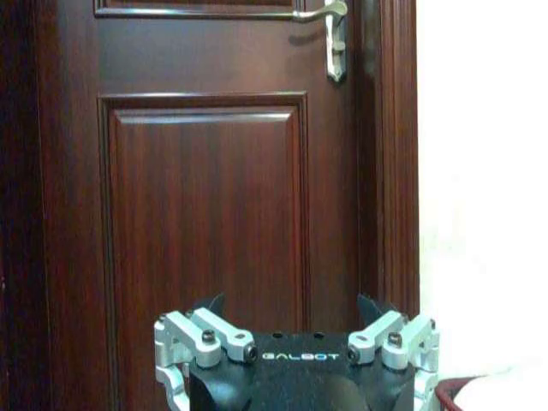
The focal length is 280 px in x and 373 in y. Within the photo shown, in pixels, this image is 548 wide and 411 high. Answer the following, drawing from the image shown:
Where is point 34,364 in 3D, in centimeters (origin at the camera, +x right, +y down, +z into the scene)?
(-47.7, 22.6, 53.8)

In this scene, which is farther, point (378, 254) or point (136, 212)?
point (136, 212)

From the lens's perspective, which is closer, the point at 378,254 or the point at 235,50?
the point at 378,254

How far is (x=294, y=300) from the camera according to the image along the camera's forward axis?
629 mm

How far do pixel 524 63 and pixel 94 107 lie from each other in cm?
89.1

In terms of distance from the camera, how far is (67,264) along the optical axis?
575mm

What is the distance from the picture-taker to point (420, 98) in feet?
1.79

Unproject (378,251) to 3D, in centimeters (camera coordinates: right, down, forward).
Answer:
(19.6, 6.1, 54.7)

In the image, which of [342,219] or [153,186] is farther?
[342,219]

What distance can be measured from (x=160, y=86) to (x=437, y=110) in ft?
1.88

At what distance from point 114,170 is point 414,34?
637 mm

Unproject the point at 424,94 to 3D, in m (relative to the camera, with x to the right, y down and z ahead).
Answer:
(0.288, -0.171, 0.545)

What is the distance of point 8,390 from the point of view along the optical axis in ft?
1.58

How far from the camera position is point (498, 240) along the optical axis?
55.8cm

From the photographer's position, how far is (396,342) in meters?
0.13

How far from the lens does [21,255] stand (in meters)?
0.51

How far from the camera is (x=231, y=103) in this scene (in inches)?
23.94

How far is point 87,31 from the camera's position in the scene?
574mm

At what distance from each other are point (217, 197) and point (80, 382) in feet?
1.36

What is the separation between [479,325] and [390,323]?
55.4 centimetres

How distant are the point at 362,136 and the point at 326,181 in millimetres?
106
